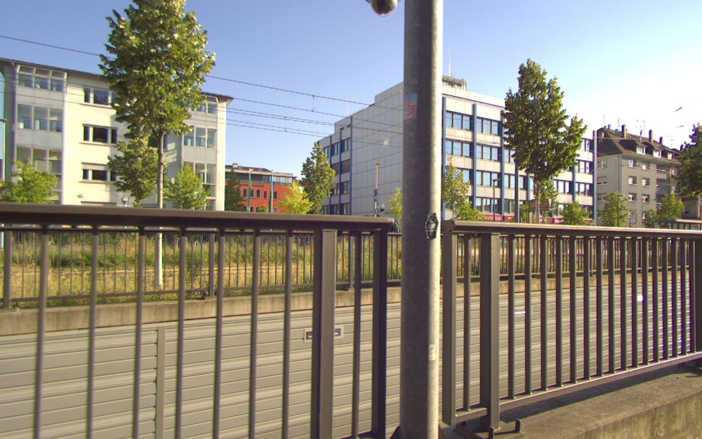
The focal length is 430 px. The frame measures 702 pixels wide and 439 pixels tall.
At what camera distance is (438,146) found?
1.75m

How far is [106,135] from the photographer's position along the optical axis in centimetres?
3589

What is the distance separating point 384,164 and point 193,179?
26.3 m

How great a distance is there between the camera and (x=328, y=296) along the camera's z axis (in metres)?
7.46

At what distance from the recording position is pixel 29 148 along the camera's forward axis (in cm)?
3210

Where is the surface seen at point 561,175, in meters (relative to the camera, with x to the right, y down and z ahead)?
(31.46, -6.21, 64.77)

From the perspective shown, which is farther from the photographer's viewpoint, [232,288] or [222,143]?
[222,143]

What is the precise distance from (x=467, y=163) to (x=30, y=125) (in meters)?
44.9

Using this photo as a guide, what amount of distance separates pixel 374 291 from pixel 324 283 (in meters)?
1.00

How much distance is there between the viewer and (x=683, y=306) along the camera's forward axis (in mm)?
3202

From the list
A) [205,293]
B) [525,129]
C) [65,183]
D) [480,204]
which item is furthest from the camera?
[480,204]

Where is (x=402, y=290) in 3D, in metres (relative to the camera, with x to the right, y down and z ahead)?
(0.98, 1.30, 8.22)

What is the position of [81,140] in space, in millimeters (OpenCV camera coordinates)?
(-21573, -6037, 34926)

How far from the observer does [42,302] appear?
583 centimetres

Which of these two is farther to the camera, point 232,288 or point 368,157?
point 368,157

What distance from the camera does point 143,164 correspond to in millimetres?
19999

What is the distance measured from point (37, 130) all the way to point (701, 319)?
39.6 m

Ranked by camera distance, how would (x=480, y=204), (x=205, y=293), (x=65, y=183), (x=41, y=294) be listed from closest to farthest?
(x=41, y=294) → (x=205, y=293) → (x=65, y=183) → (x=480, y=204)

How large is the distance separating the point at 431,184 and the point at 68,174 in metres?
39.8

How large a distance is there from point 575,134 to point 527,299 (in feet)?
17.5

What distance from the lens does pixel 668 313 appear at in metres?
2.98

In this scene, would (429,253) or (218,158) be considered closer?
(429,253)

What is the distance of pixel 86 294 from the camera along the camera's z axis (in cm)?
598
